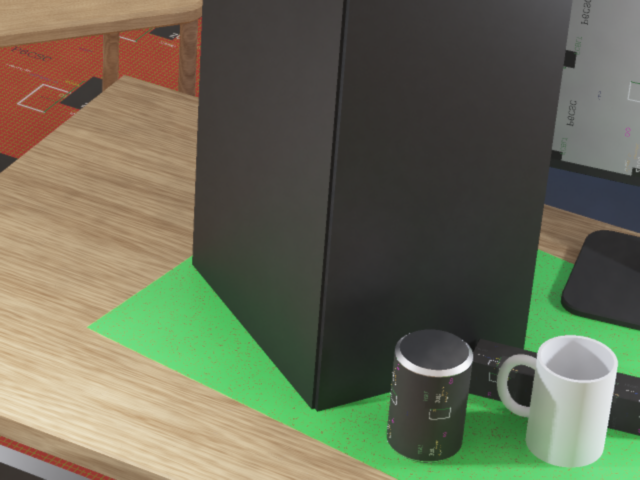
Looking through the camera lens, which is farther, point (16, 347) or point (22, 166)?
point (22, 166)

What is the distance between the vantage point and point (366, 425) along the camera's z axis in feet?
7.248

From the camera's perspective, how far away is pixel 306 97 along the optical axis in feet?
6.850

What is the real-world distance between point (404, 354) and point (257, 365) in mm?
213

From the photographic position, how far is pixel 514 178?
2185mm

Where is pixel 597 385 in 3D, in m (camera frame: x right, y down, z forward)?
(0.261, 0.137, 2.126)

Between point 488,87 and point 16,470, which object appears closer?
point 16,470

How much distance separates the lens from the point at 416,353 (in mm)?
2127

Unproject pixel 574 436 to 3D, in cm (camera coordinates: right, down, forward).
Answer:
(24.3, 18.7, 215.4)

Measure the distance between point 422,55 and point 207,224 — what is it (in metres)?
0.408

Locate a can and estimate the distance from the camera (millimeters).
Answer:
(429, 395), 2117 millimeters

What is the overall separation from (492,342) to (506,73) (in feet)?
0.998

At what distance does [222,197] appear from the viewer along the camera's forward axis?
2.314m

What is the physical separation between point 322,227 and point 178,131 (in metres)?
0.586

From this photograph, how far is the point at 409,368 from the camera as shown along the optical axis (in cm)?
211.2

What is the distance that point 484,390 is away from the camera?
2255mm

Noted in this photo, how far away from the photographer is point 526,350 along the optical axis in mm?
2262
